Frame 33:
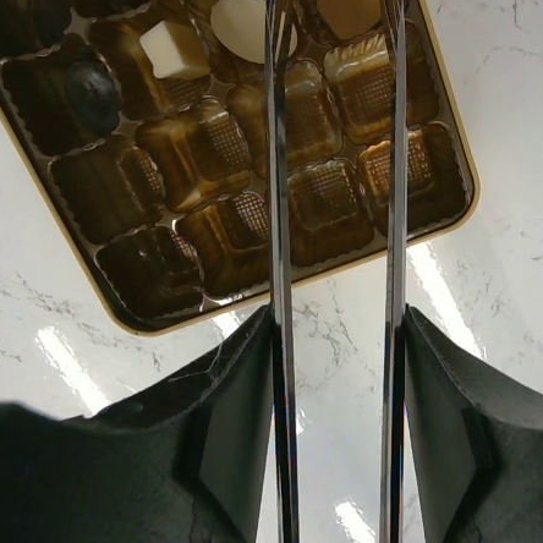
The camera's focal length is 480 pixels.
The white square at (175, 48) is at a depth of 20.3 centimetres.
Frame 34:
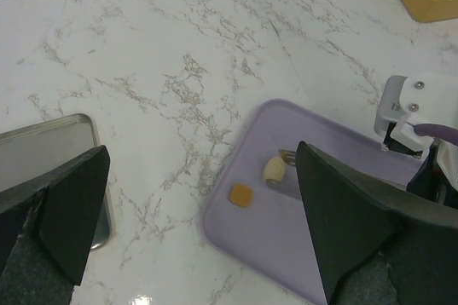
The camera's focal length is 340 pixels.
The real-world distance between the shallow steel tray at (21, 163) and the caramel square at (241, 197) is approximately 29.2 centimetres.
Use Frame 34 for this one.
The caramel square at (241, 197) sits 40.7 centimetres from the camera.
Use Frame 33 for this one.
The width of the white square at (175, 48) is 2.4 centimetres.
